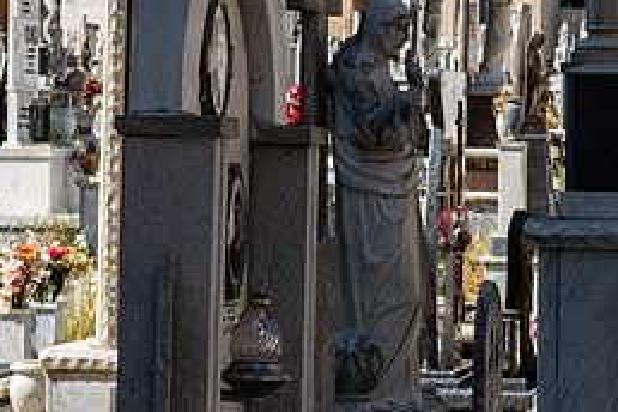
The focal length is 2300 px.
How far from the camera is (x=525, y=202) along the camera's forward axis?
62.3 feet

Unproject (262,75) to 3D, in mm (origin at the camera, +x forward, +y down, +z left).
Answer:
(7281, -413, 148)

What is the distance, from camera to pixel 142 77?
6.27 meters

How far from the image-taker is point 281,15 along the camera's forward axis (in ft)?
24.0

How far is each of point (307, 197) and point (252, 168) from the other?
20 cm

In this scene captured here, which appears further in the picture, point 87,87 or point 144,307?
point 87,87

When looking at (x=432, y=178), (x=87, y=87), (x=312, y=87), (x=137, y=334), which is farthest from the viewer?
(x=87, y=87)

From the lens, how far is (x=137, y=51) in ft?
20.5

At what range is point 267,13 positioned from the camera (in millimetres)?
7190

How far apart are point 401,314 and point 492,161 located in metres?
20.5

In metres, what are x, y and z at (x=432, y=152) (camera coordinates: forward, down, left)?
(15.82, -0.37, -0.85)

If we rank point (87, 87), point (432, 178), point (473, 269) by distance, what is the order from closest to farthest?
point (432, 178)
point (473, 269)
point (87, 87)

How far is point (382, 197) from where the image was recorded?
28.5ft

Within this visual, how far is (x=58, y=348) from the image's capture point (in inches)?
519

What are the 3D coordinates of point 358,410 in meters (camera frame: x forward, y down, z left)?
(8.43, 0.74, -0.18)

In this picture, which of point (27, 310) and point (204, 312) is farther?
point (27, 310)

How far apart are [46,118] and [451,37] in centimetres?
1961

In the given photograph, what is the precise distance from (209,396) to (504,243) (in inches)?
519

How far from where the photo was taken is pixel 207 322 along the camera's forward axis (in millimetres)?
6261

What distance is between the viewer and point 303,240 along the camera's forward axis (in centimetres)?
719

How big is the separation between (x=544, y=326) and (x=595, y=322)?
0.21m

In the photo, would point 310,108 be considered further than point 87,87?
No

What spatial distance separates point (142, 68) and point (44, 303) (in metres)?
10.3
